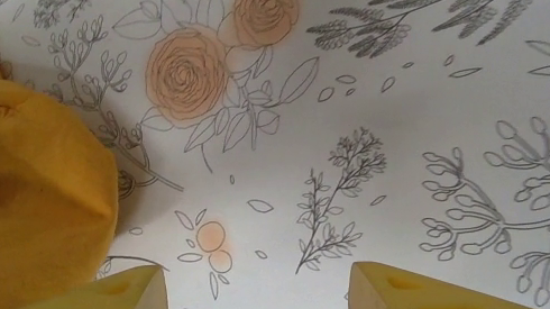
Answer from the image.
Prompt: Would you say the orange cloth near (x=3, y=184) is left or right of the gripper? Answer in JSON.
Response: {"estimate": "left"}

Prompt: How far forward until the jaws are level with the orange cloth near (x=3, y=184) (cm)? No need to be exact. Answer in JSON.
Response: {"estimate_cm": 8}

